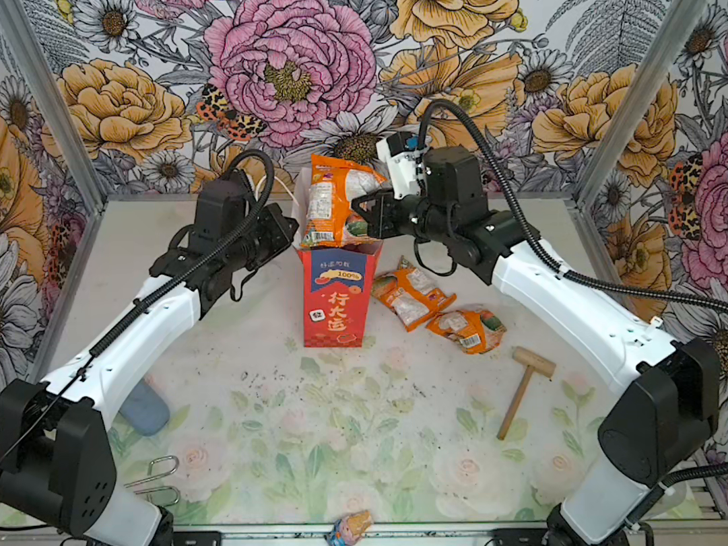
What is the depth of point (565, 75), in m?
1.034
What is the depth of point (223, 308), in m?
1.024
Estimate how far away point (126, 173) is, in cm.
122.9
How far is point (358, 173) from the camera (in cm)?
80.3
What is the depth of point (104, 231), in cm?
118.3
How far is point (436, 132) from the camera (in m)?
1.142
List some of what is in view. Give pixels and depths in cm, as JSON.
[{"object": "wooden mallet", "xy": [534, 362], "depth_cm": 94.2}, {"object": "blue grey oval sponge", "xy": [149, 414], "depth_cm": 87.9}]
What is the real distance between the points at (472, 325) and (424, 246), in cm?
27.7
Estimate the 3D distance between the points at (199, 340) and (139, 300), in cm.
48.1
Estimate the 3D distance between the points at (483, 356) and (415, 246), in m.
0.351
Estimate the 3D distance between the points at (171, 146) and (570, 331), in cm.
93.0
